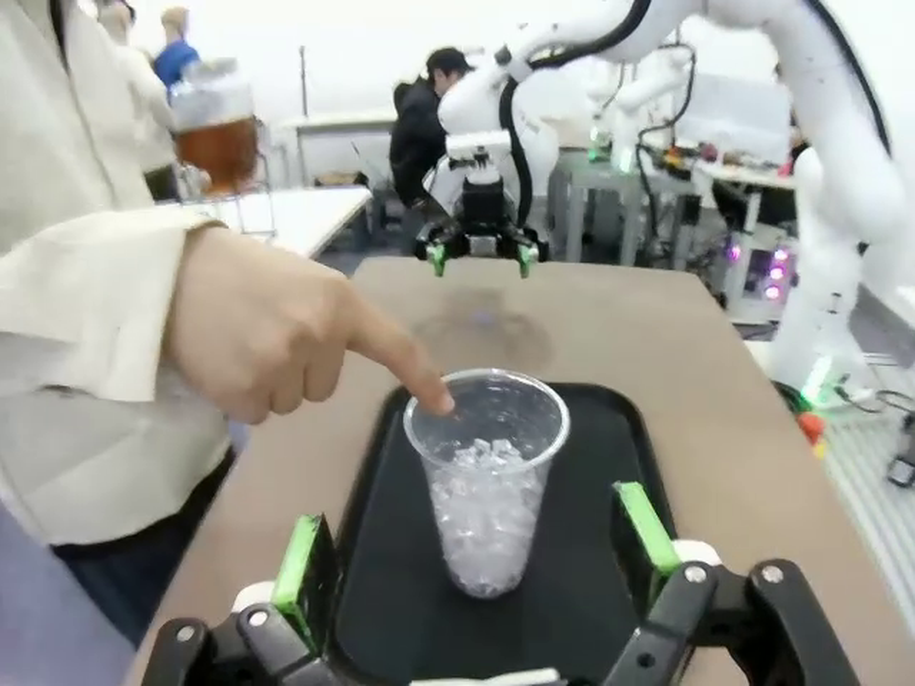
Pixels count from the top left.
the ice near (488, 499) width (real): 2.5 inches
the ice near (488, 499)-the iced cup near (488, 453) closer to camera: the ice
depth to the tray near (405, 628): 12.9 inches
